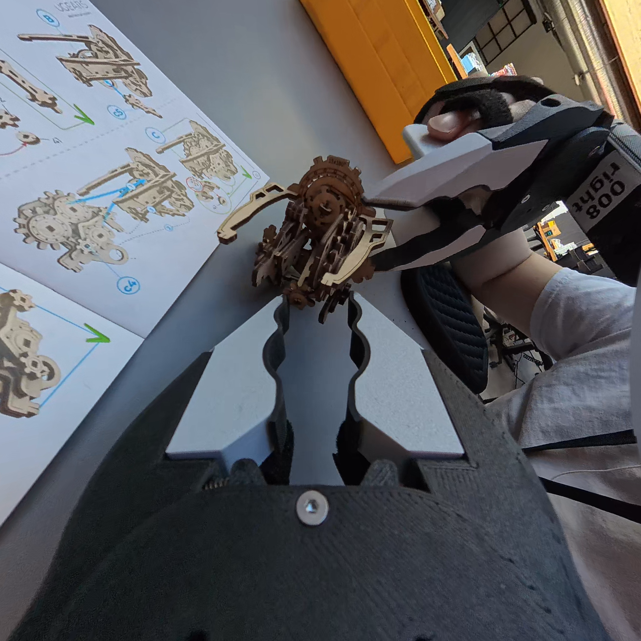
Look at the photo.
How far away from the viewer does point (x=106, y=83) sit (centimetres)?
~14.3 cm.
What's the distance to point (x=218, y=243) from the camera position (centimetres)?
~15.7 cm.
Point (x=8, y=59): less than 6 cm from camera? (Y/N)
N.
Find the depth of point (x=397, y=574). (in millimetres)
~42 mm.
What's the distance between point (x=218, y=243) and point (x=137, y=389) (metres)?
~0.089 m.
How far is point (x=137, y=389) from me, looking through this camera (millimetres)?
~109 mm.
